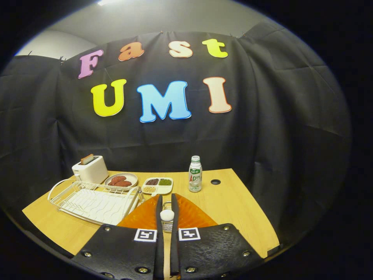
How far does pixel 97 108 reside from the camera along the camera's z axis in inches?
28.02

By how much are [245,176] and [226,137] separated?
0.403 meters

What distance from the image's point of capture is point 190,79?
75.1cm

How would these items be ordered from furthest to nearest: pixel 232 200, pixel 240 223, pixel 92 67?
pixel 92 67, pixel 232 200, pixel 240 223

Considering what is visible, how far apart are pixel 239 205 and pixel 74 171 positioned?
0.802 meters

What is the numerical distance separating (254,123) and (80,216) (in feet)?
3.717

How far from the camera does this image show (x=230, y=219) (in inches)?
14.28

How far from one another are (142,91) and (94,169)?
618 millimetres

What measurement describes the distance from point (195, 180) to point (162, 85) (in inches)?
26.17

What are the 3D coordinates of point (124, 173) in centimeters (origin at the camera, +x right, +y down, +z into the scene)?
(-37.4, 23.7, 69.2)

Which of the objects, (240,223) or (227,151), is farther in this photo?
(227,151)

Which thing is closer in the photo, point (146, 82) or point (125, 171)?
point (146, 82)

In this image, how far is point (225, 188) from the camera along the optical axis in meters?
0.576

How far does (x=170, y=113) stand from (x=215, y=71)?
0.477 metres

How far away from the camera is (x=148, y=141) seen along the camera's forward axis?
0.803 metres

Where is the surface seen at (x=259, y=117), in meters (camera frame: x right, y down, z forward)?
(0.524, -0.183, 0.785)

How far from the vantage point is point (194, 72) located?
743 mm

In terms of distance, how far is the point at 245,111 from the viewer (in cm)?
81.1

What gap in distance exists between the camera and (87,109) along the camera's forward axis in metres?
0.699

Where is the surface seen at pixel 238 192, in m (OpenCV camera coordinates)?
(0.262, 0.282, 0.532)

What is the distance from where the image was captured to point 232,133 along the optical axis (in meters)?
0.841

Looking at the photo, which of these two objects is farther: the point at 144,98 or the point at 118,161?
the point at 118,161

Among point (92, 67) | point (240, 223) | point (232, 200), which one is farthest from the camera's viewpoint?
point (92, 67)
